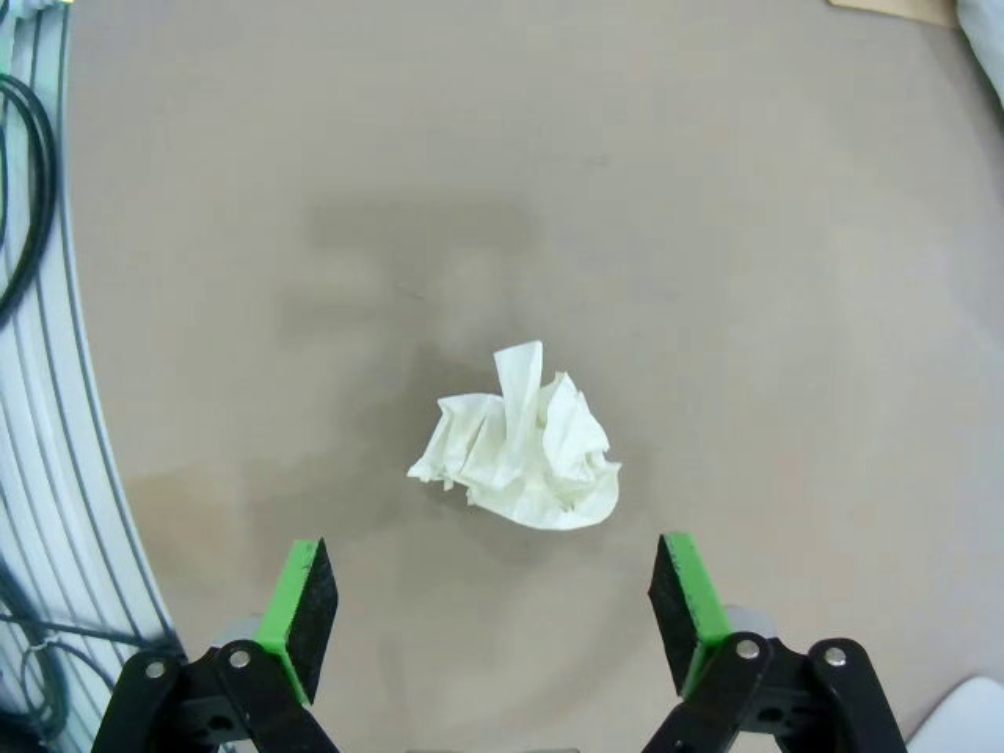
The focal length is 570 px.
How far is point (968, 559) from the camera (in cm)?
26.6
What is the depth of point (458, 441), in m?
0.20
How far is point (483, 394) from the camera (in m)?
0.20
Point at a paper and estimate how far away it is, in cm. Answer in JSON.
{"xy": [524, 451], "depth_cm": 18.5}
